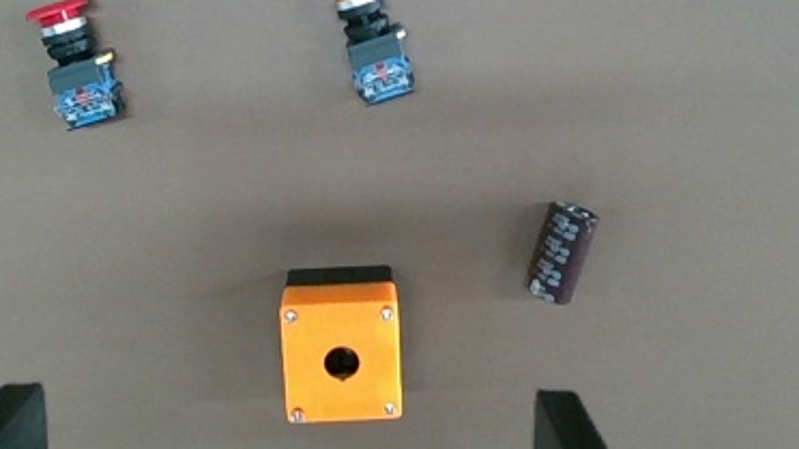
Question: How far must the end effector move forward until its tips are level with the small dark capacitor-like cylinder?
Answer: approx. 0.368 m

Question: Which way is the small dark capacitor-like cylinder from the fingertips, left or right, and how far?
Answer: 0.154 m right

